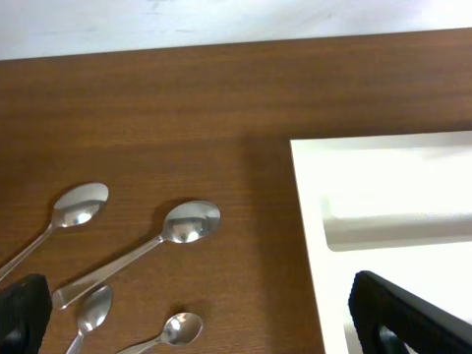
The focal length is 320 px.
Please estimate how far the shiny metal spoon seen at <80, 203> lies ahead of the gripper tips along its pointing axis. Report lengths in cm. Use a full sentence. The gripper's remaining advance to be level with the shiny metal spoon seen at <80, 203> is 22.5 centimetres.
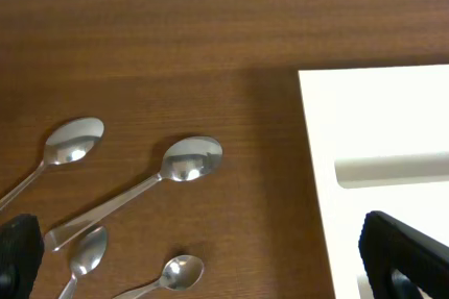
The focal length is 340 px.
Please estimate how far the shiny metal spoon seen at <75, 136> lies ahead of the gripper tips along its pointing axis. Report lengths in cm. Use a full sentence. The gripper's remaining advance to be level with the shiny metal spoon seen at <75, 136> is 22.7 centimetres.
